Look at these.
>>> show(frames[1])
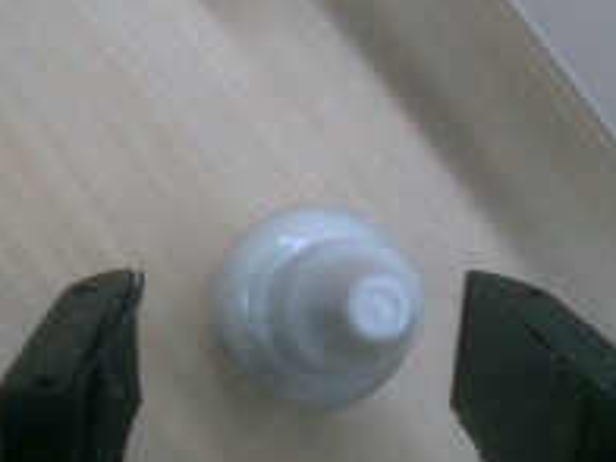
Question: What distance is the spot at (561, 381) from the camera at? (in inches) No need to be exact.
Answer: 3 inches

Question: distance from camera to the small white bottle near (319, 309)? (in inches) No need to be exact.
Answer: 5 inches

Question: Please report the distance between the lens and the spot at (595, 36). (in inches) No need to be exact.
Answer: 7 inches

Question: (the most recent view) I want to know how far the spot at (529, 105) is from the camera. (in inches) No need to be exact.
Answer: 7 inches

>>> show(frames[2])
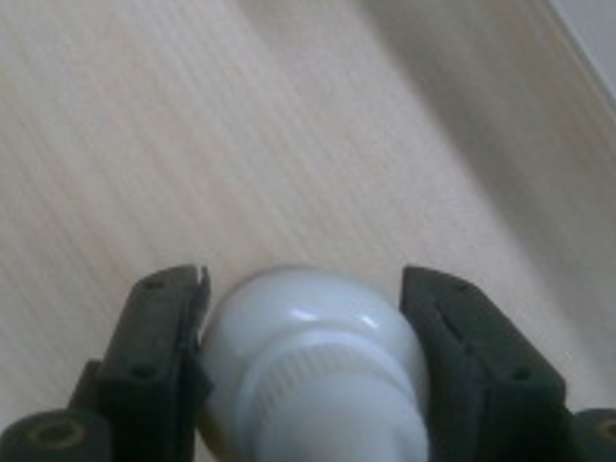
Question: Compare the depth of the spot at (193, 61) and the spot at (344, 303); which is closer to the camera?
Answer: The spot at (344, 303)

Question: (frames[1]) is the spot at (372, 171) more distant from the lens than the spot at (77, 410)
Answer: Yep

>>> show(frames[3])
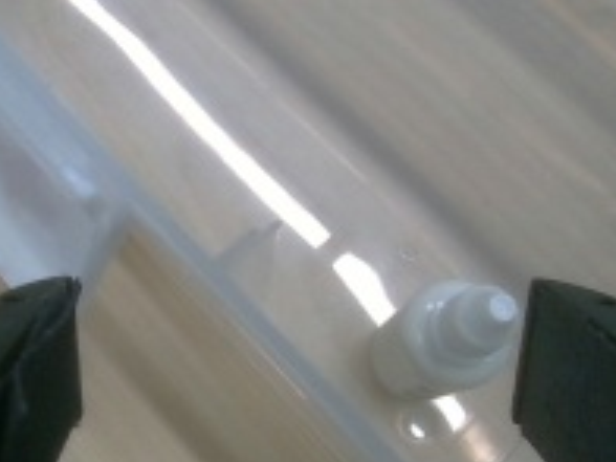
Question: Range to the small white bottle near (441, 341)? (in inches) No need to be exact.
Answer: 8 inches

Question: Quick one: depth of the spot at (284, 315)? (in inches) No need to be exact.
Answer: 9 inches

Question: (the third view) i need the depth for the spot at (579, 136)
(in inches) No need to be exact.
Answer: 11 inches

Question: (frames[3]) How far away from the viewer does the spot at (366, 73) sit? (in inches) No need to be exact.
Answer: 11 inches

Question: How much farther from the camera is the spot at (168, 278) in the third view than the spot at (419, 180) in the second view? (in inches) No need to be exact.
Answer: 3 inches

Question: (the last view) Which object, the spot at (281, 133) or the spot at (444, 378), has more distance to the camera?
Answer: The spot at (281, 133)

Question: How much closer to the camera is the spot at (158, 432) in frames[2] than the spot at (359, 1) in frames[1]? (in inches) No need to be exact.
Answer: 4 inches

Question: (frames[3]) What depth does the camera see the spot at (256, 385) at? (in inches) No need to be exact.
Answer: 9 inches

